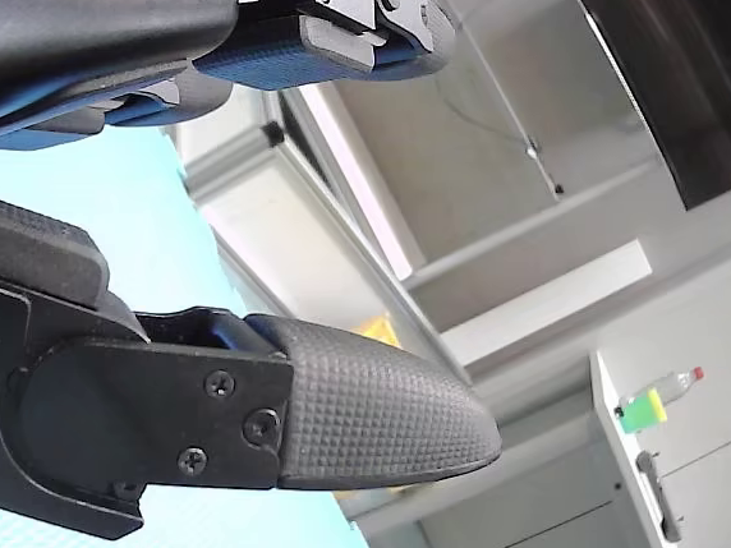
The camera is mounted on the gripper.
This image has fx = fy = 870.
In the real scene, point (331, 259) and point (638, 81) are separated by 103 cm, point to point.
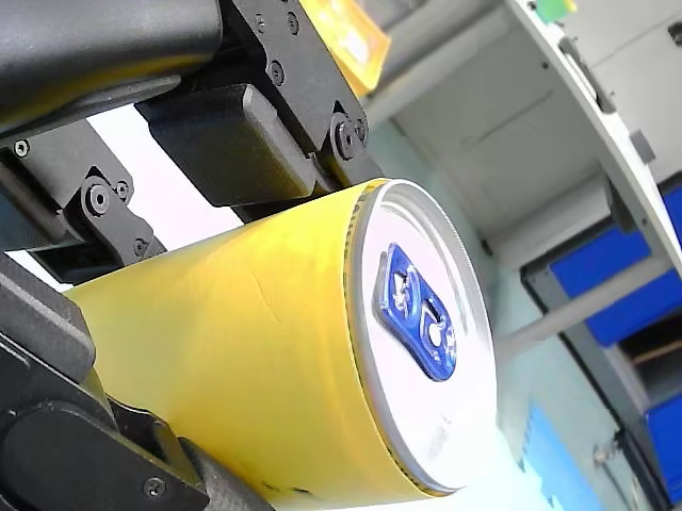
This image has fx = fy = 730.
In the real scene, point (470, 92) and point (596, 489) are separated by 147 cm, point to point.
